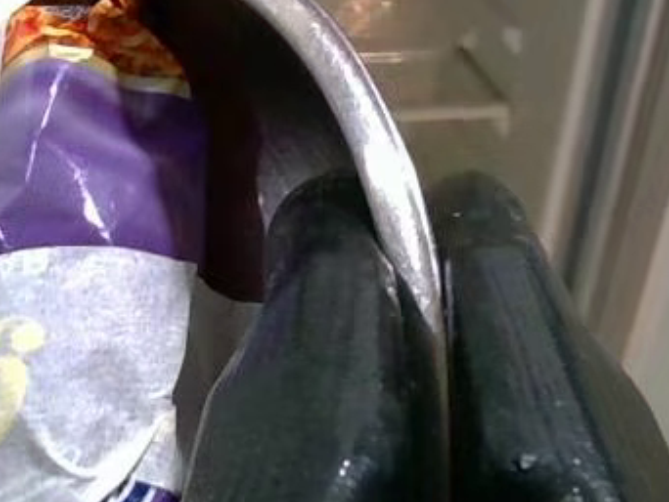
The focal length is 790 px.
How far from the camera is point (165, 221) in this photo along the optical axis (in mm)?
112

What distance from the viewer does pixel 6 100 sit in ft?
0.373

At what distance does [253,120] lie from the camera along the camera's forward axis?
0.120 m

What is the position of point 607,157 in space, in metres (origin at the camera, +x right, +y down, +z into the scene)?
(0.152, -0.052, 0.438)

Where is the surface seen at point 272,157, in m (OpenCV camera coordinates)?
(-0.009, -0.014, 0.118)

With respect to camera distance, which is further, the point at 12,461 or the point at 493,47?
the point at 493,47

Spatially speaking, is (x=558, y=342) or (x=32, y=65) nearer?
(x=558, y=342)

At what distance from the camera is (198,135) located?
0.119m

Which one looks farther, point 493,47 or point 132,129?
point 493,47

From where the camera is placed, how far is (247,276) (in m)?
0.117

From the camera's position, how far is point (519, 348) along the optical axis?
64mm

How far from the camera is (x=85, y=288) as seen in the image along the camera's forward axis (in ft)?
0.340

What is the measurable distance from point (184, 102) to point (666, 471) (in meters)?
0.083

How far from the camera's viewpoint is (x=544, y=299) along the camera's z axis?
0.218 feet

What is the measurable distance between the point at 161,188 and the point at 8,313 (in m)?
0.026

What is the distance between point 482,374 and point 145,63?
0.077 metres

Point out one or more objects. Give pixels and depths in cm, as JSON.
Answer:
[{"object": "purple-orange snack packet", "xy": [75, 196], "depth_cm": 10.6}]

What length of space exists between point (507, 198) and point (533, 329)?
23 mm
